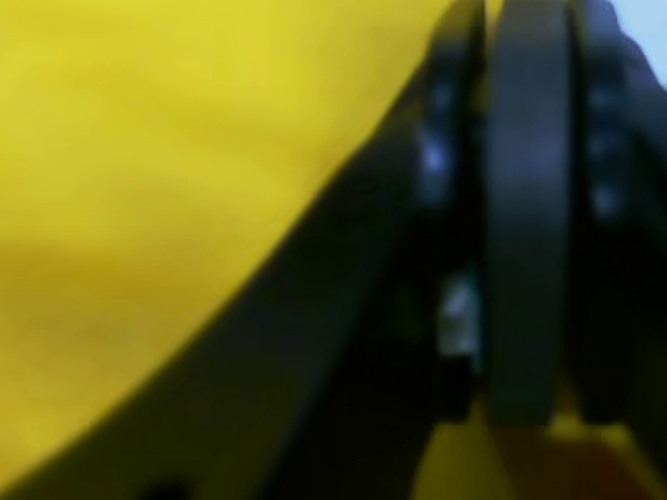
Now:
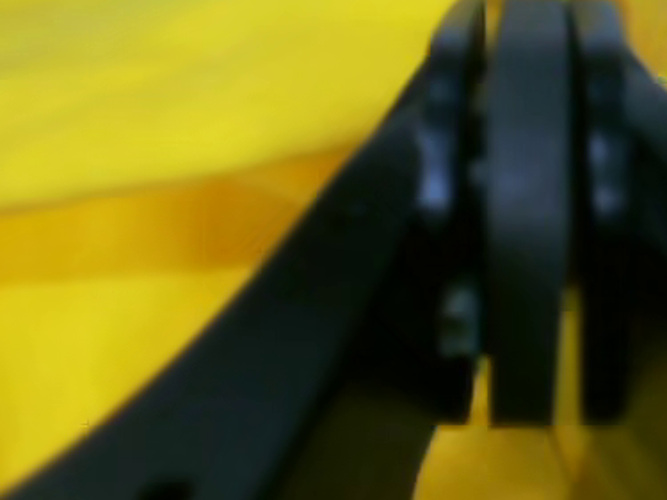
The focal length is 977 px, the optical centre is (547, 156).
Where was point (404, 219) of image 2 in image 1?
on the gripper
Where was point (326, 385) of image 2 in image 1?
on the gripper
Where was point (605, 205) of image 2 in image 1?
on the gripper
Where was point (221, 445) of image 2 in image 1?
on the gripper
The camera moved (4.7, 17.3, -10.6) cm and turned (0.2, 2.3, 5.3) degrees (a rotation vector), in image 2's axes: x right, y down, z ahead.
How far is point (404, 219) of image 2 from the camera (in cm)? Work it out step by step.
In image 1: it moves with the camera, so can't triangulate
Depth ≈ 8.4 cm
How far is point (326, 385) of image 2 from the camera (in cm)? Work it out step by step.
In image 1: it moves with the camera, so can't triangulate
Depth ≈ 6.8 cm
